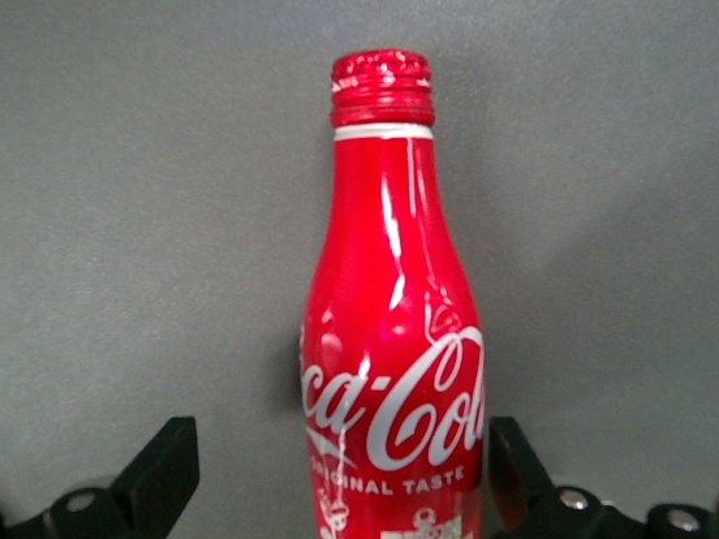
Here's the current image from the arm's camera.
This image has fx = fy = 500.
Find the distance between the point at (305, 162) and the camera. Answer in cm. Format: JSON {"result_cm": 16.5}
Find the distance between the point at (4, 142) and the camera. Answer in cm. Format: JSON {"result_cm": 16.9}
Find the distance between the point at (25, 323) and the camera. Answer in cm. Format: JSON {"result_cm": 17.7}
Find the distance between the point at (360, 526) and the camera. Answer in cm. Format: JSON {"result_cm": 13.0}
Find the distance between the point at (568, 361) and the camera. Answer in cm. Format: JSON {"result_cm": 17.1}
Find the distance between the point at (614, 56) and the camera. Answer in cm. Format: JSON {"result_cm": 15.6}
